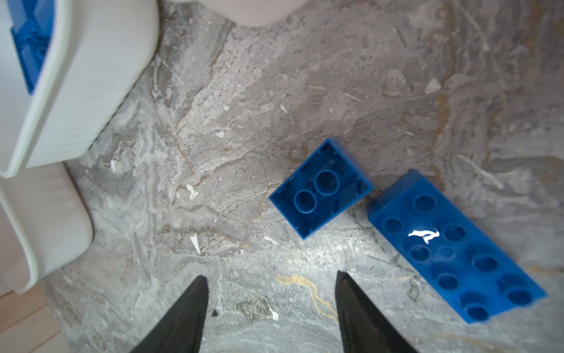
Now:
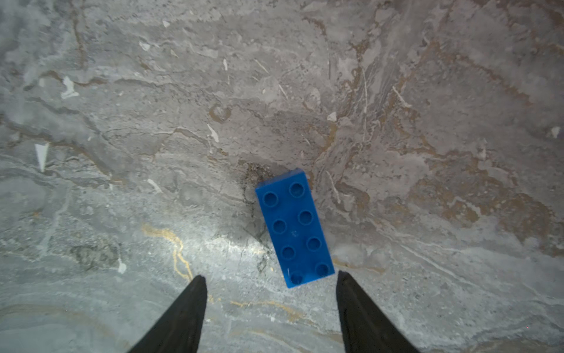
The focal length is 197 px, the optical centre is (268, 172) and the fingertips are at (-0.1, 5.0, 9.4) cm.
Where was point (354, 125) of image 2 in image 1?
[476, 76]
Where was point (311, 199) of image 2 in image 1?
[451, 206]
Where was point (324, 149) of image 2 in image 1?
[439, 131]
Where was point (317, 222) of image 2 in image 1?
[477, 232]
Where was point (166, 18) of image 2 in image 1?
[224, 103]
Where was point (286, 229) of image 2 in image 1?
[431, 253]
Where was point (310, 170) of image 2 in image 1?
[430, 164]
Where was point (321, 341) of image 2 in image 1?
out of view
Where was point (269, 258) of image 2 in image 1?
[420, 283]
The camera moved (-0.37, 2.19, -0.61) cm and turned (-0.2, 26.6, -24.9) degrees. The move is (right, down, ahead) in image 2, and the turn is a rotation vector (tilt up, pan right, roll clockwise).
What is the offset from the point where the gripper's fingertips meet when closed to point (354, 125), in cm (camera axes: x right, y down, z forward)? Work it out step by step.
Same point in image 1: (476, 76)
Lens distortion: small
With the camera's turn undone = (476, 76) rotated by (0.2, -26.6, 24.9) degrees = (354, 156)
Disparity in y = 156 - 125 = 31 px
Pixels from centre = 156 - 172 = -16 px
Depth = (focal length × move down - pixels from centre × move ahead) / disparity = (197 × 2.19 - (-16) × (-0.61)) / 31 = (431.43 - 9.76) / 31 = 421.67 / 31 = 13.6 cm
Right of the camera ≈ 6.0 cm
Down from the camera ≈ -3.1 cm
From the fingertips = (right, down, depth) - fingertips = (6.0, -3.1, 13.6) - (-0.1, 5.0, 9.4) = (6.1, -8.1, 4.2) cm
Would the fingertips close on that exact spot? no
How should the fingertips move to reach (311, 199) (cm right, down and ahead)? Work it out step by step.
Same point in image 1: (451, 206)
Lens distortion: small
With the camera's turn undone = (451, 206) rotated by (0.2, -26.6, 24.9) degrees = (306, 238)
Disparity in y = 238 - 199 = 39 px
Pixels from centre = 238 - 172 = 66 px
Depth = (focal length × move down - pixels from centre × move ahead) / disparity = (197 × 2.19 - 66 × (-0.61)) / 39 = (431.43 - (-40.26)) / 39 = 471.69 / 39 = 12.1 cm
Right of the camera = (x - centre x) × depth / focal length = (311 - 268) × 12.1 / 197 = 2.6 cm
Down from the camera = (y - centre y) × depth / focal length = (199 - 172) × 12.1 / 197 = 1.7 cm
From the fingertips = (right, down, depth) - fingertips = (2.6, 1.7, 12.1) - (-0.1, 5.0, 9.4) = (2.7, -3.3, 2.7) cm
Would the fingertips close on that exact spot? no
